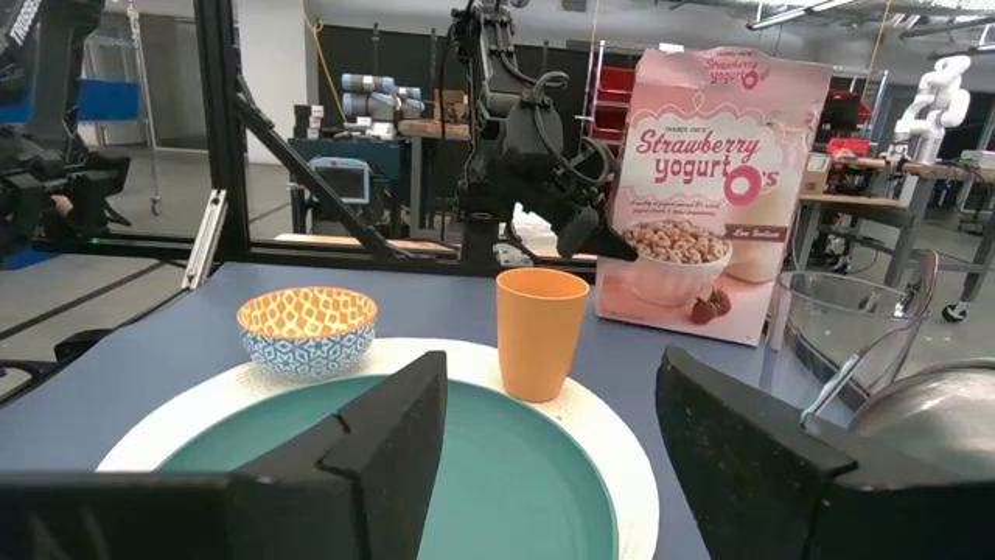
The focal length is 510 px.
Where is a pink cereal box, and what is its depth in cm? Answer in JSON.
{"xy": [726, 101], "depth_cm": 54.4}
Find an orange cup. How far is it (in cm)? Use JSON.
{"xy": [523, 341], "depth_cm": 40.6}
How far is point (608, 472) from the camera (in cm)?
35.6
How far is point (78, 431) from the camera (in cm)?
35.0
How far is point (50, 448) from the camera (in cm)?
33.3
